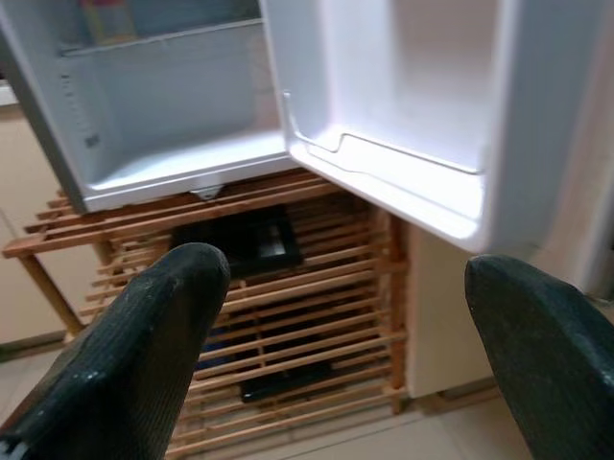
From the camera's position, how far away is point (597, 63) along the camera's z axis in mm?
213

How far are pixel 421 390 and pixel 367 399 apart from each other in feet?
0.41

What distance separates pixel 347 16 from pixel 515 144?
26.5cm

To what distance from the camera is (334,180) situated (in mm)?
430

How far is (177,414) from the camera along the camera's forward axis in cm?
7.9

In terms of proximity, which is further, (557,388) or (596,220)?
(596,220)

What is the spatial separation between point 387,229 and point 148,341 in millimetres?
667

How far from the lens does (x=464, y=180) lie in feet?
0.91

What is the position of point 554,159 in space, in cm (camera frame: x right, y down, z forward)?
(15.6, -4.3, 24.9)

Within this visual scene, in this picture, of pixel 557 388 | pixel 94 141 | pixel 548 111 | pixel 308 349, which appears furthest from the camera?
pixel 308 349

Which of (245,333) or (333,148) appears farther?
(245,333)

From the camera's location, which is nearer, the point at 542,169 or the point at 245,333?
the point at 542,169

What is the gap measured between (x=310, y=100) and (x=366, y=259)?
385 millimetres

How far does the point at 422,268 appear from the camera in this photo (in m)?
0.70

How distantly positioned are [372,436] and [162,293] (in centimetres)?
95.5

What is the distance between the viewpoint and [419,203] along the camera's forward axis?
12.75 inches

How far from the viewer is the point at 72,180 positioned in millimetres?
578

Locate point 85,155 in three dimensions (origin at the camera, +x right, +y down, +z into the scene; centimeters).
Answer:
(-34.5, -11.0, 60.5)

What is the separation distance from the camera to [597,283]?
0.922ft

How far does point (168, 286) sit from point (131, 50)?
732 millimetres

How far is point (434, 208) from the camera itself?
0.31 m

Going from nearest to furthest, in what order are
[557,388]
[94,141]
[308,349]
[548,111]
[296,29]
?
[557,388] → [548,111] → [296,29] → [94,141] → [308,349]

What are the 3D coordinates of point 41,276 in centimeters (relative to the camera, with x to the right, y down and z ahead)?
(-40.1, 7.5, 58.5)
